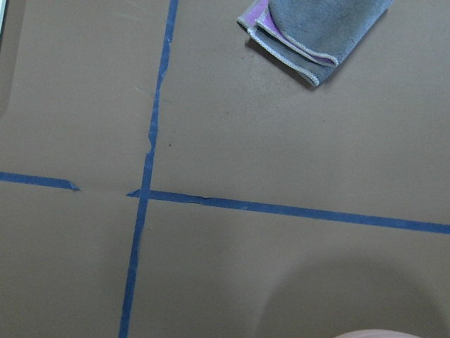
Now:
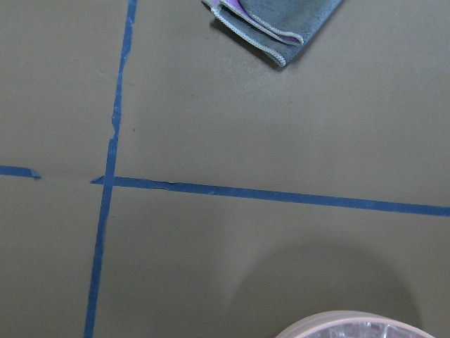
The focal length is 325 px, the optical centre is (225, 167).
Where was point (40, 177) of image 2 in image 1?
[78, 189]
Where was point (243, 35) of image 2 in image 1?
[278, 55]
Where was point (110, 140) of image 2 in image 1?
[147, 155]
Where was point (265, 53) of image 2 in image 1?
[299, 73]
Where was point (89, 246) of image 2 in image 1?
[124, 257]
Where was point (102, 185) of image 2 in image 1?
[138, 198]
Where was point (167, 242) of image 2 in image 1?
[200, 256]
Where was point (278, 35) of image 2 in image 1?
[313, 56]
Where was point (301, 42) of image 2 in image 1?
[336, 64]
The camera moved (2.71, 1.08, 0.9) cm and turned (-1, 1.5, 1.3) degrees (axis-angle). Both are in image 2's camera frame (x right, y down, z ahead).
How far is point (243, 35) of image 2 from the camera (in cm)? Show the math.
Same point in image 1: (278, 55)
Lens distortion: small
With the camera's turn undone = (278, 55) rotated by (1, -1.5, -1.3) degrees = (267, 48)
Parallax in x = 267 - 243 = 24 px
Pixels from centre = 267 - 225 = 42 px
Depth = (focal length * move right - pixels from centre * move ahead) / parallax = (325 * 2.71 - 42 * 0.9) / 24 = (880.75 - 37.8) / 24 = 842.95 / 24 = 35.1 cm
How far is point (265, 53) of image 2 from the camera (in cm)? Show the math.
Same point in image 1: (299, 73)
Lens distortion: small
With the camera's turn undone = (299, 73) rotated by (1, -1.5, -1.3) degrees = (288, 66)
Parallax in x = 288 - 265 = 23 px
Pixels from centre = 288 - 225 = 63 px
Depth = (focal length * move right - pixels from centre * move ahead) / parallax = (325 * 2.71 - 63 * 0.9) / 23 = (880.75 - 56.7) / 23 = 824.05 / 23 = 35.8 cm
